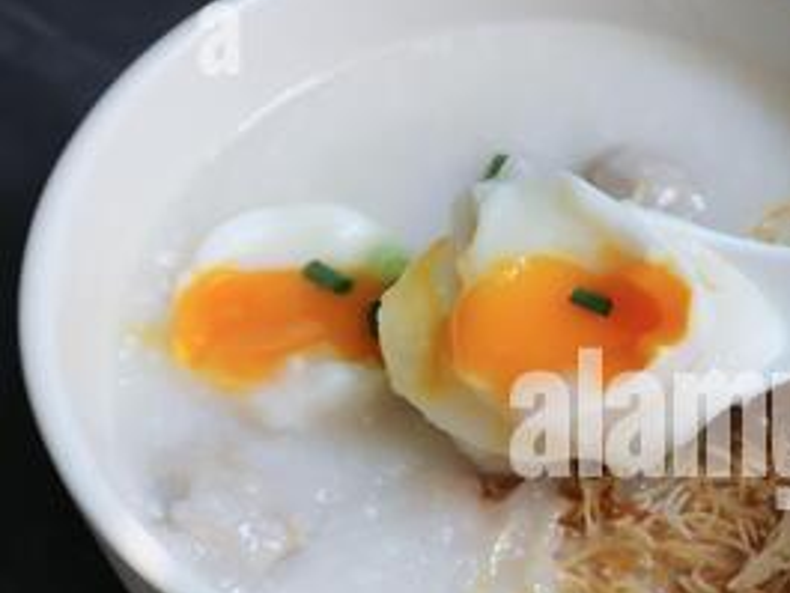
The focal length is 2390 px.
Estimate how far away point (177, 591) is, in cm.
32.6
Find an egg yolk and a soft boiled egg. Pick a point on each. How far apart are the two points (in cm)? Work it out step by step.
Egg yolk: at (558, 323), depth ≈ 34.9 cm
Soft boiled egg: at (561, 308), depth ≈ 34.9 cm
Offset across the image ≈ 0.2 cm
Depth offset = 34.9 - 34.9 = 0.0 cm
Total distance = sqrt(offset across the image^2 + depth offset^2) = sqrt(0.2^2 + 0.0^2) = 0.2 cm
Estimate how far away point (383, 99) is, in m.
0.42
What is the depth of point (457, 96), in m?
0.42
